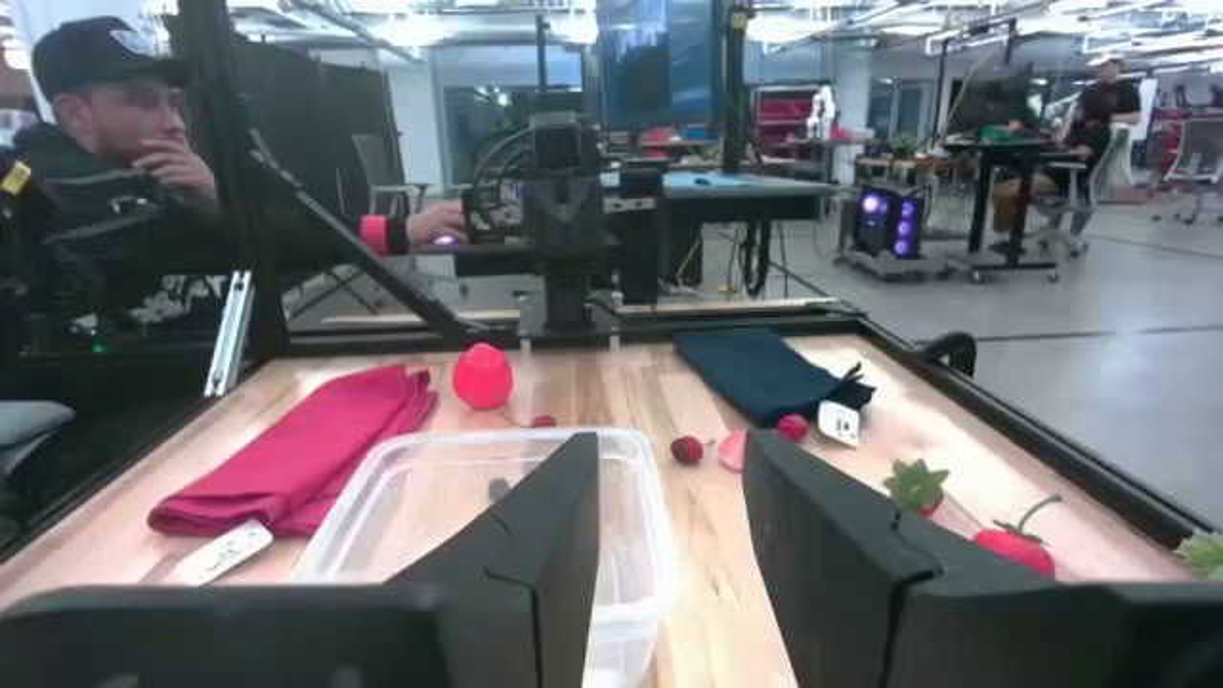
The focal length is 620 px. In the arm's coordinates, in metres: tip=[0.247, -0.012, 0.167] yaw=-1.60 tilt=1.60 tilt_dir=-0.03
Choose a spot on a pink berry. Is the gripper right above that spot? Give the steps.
Pink berry: at (685, 448)
Going straight down, the gripper lands: below the image
Error right in the image ≈ 0.049 m
Error up in the image ≈ 0.339 m
Image right, in the arm's axes = (cos(yaw), sin(yaw)) = (cos(-1.60), sin(-1.60)) = (-0.029, -1.000)
Image up, in the arm's axes = (-sin(yaw), cos(yaw)) = (1.000, -0.029)
Move = error right * image right + error up * image up = 0.049 * (-0.029, -1.000) + 0.339 * (1.000, -0.029) = (0.338, -0.059) m
New position = tip + move = (0.247, -0.012) + (0.338, -0.059) = (0.585, -0.071) m
Distance to move = sqrt(0.338^2 + (-0.059)^2) = 0.343 m
Lined up (within 0.02 m)? 0.343 >= 0.02, so no
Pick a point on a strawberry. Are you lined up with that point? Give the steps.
Strawberry: at (914, 484)
Going straight down, the gripper lands: below the image
Error right in the image ≈ 0.190 m
Error up in the image ≈ 0.260 m
Image right, in the arm's axes = (cos(yaw), sin(yaw)) = (cos(-1.60), sin(-1.60)) = (-0.029, -1.000)
Image up, in the arm's axes = (-sin(yaw), cos(yaw)) = (1.000, -0.029)
Move = error right * image right + error up * image up = 0.190 * (-0.029, -1.000) + 0.260 * (1.000, -0.029) = (0.254, -0.198) m
New position = tip + move = (0.247, -0.012) + (0.254, -0.198) = (0.501, -0.210) m
Distance to move = sqrt(0.254^2 + (-0.198)^2) = 0.322 m
Lined up (within 0.02 m)? 0.322 >= 0.02, so no
